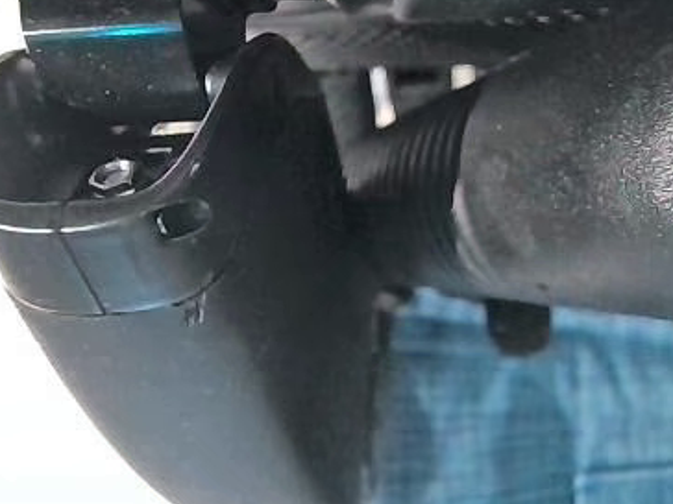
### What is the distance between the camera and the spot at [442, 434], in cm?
The spot at [442, 434] has a depth from the camera of 17.7 cm.

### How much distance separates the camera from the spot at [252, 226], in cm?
The spot at [252, 226] lies at roughly 6.5 cm from the camera.

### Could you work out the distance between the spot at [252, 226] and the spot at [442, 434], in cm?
Measured in 3D, the distance from the spot at [252, 226] to the spot at [442, 434] is 13.5 cm.

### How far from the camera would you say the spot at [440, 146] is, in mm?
From where the picture was taken, the spot at [440, 146] is about 77 mm away.

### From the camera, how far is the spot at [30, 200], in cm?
Along the camera's viewing axis, the spot at [30, 200] is 6.7 cm out.

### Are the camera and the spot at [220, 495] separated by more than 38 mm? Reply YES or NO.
YES

